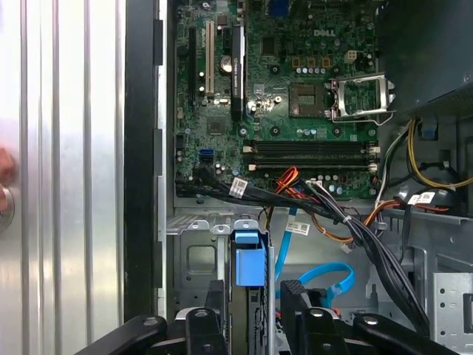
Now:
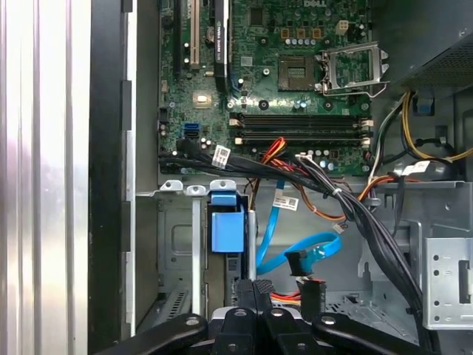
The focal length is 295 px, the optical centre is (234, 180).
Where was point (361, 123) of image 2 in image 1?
[368, 149]
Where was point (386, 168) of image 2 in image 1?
[391, 192]
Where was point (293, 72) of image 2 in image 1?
[303, 99]
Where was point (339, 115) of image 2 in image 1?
[347, 141]
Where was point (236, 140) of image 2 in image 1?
[250, 166]
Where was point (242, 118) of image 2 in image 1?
[255, 145]
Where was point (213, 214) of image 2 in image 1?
[237, 251]
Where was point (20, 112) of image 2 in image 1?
[40, 136]
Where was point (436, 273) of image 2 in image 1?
[442, 305]
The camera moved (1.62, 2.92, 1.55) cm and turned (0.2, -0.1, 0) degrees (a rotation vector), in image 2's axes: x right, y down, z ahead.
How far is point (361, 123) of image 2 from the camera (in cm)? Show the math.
In image 1: (368, 149)
Lens distortion: small
Without the rotation = (368, 149) rotated by (-0.2, 0.1, 0) degrees = (369, 150)
Parallax in y = 150 − 123 = 27 px
Pixels from centre = 150 − 180 = -30 px
Depth = (focal length × move down − pixels from centre × move ahead) / parallax = (295 × 2.92 − (-30) × 1.55) / 27 = (861.4 − (-46.5)) / 27 = 907.9 / 27 = 33.6 cm
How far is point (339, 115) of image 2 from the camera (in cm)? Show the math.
In image 1: (347, 141)
Lens distortion: small
Without the rotation = (347, 141) rotated by (-0.2, 0.1, 0) degrees = (348, 142)
Parallax in y = 142 − 115 = 27 px
Pixels from centre = 142 − 180 = -38 px
Depth = (focal length × move down − pixels from centre × move ahead) / parallax = (295 × 2.92 − (-38) × 1.55) / 27 = (861.4 − (-58.9)) / 27 = 920.3 / 27 = 34.1 cm
